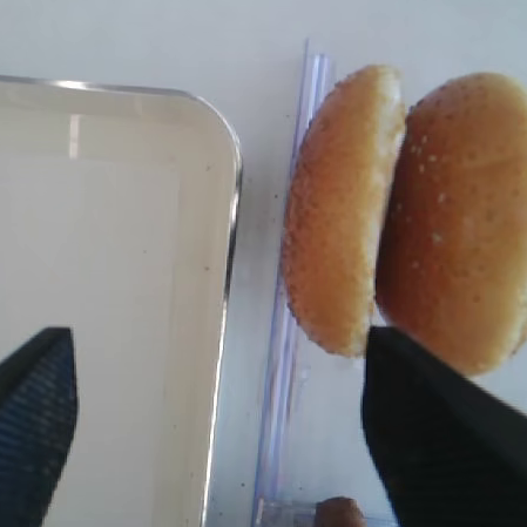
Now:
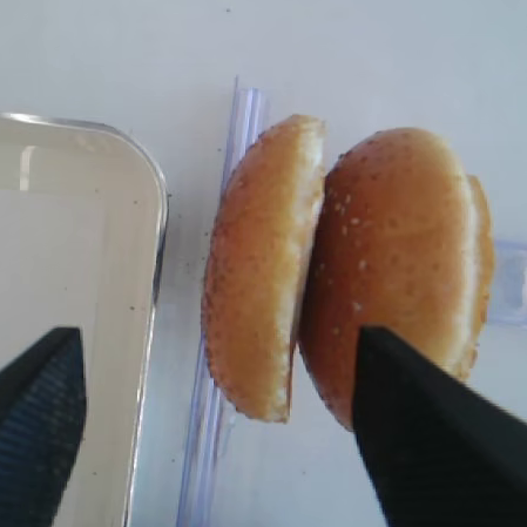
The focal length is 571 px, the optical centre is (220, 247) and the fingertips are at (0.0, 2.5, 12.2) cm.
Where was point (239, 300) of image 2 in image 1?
[324, 231]
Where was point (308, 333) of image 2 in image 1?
[384, 273]
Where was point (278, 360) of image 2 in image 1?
[364, 285]
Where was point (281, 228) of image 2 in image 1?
[365, 160]
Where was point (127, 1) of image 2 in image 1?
out of view
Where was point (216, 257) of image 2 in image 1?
[300, 196]
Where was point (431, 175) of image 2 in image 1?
[507, 109]
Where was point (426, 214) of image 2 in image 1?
[504, 144]
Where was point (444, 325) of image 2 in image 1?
[524, 249]
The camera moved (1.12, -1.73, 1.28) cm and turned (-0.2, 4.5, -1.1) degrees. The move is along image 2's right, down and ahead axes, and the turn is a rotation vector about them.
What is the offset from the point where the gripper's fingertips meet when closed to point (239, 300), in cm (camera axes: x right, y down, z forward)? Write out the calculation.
Match in image 1: (324, 231)
Lens distortion: small
Without the rotation = (324, 231) rotated by (0.2, -4.5, 1.1) degrees = (279, 231)
Disparity in y = 231 - 300 = -69 px
Pixels from centre = 231 - 247 = -16 px
Depth = (focal length * move down - pixels from centre * move ahead) / disparity = (571 * (-1.73) - (-16) * 1.28) / (-69) = (-987.83 - (-20.48)) / (-69) = -967.35 / (-69) = 14.0 cm
Right of the camera = (x - centre x) * depth / focal length = (239 - 220) * 14.0 / 571 = 0.5 cm
Down from the camera = (y - centre y) * depth / focal length = (300 - 247) * 14.0 / 571 = 1.3 cm
From the fingertips = (right, down, depth) - fingertips = (0.5, 1.3, 14.0) - (0.0, 2.5, 12.2) = (0.5, -1.2, 1.8) cm
Between the fingers? no
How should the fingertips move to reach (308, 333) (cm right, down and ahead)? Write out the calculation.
Match in image 1: (384, 273)
Lens distortion: small
Without the rotation = (384, 273) rotated by (0.2, -4.5, 1.1) degrees = (336, 273)
Disparity in y = 273 - 333 = -60 px
Pixels from centre = 273 - 247 = 26 px
Depth = (focal length * move down - pixels from centre * move ahead) / disparity = (571 * (-1.73) - 26 * 1.28) / (-60) = (-987.83 - 33.28) / (-60) = -1021.11 / (-60) = 17.0 cm
Right of the camera = (x - centre x) * depth / focal length = (308 - 220) * 17.0 / 571 = 2.6 cm
Down from the camera = (y - centre y) * depth / focal length = (333 - 247) * 17.0 / 571 = 2.6 cm
From the fingertips = (right, down, depth) - fingertips = (2.6, 2.6, 17.0) - (0.0, 2.5, 12.2) = (2.6, 0.1, 4.8) cm
Between the fingers? no
